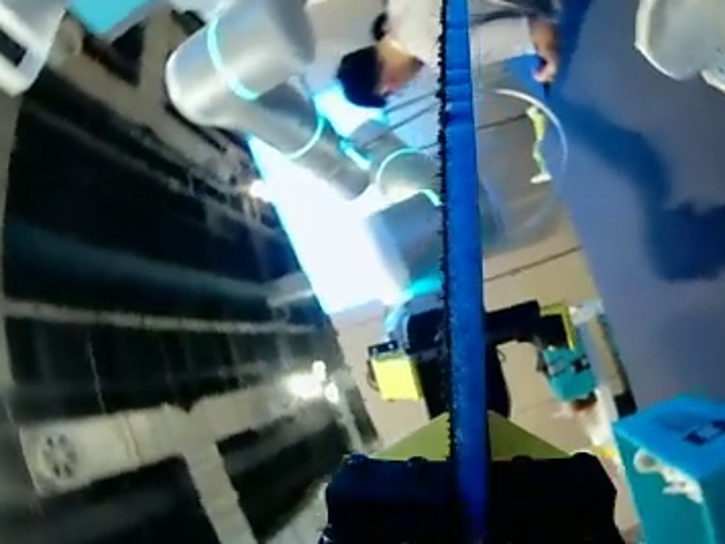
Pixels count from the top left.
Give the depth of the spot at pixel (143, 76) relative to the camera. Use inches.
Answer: Measured from the camera, the spot at pixel (143, 76) is 179.8 in away.
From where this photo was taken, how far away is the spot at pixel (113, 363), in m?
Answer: Relative to the camera, the spot at pixel (113, 363) sits at a depth of 3.537 m.
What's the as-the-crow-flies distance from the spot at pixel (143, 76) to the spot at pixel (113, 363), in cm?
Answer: The distance of the spot at pixel (143, 76) from the spot at pixel (113, 363) is about 338.2 cm.
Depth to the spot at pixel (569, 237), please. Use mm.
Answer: The spot at pixel (569, 237) sits 2163 mm from the camera.
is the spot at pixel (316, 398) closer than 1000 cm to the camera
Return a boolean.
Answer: True
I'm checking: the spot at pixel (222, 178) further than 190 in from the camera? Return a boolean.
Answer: True
